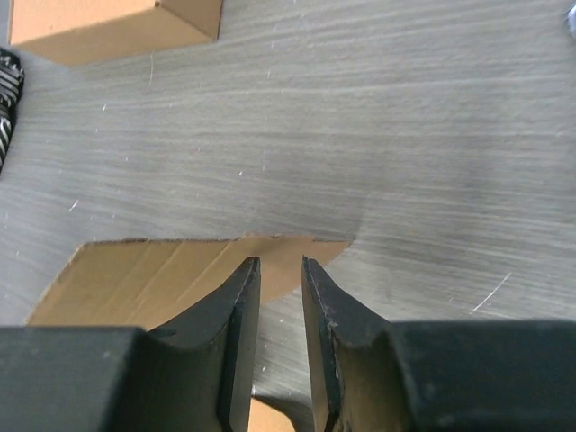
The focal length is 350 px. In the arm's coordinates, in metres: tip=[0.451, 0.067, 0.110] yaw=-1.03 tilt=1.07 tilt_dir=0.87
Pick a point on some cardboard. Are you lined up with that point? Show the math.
Cardboard: pixel (67, 31)
Spot straight below the gripper: (354, 260)
Error right in the picture ≈ -0.249 m
Error up in the picture ≈ 0.210 m
Picture right, in the arm's axes = (cos(yaw), sin(yaw)) = (cos(-1.03), sin(-1.03)) = (0.515, -0.857)
Picture up, in the arm's axes = (-sin(yaw), cos(yaw)) = (0.857, 0.515)
Move = error right × picture right + error up × picture up = -0.249 × (0.515, -0.857) + 0.210 × (0.857, 0.515) = (0.052, 0.322) m
Target = tip + move = (0.451, 0.067) + (0.052, 0.322) = (0.503, 0.389) m
Distance to move = √(0.052² + 0.322²) = 0.326 m
Lined up (within 0.02 m)? 0.326 ≥ 0.02, so no
